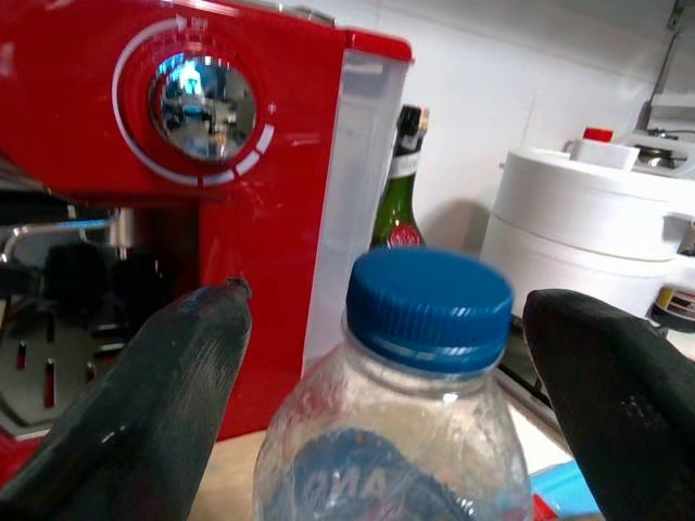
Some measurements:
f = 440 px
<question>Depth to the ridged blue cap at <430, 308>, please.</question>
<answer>It's 7.7 cm away.</answer>
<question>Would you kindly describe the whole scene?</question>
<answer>A clear bottle with a blue cap stands between two dark gripper fingers in what looks like a kitchen. A red coffee machine with a shiny round knob is on the left, and a green glass bottle stands behind. On the right there is a rounded white container in front of a white tiled wall.</answer>
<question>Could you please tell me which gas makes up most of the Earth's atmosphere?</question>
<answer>Nitrogen makes up most of the Earth's atmosphere.</answer>
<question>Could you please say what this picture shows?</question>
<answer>It shows a clear plastic bottle between two dark gripper fingers on a kitchen counter, with a red appliance and other kitchen items behind it.</answer>
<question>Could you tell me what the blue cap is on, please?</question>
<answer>A clear plastic bottle</answer>
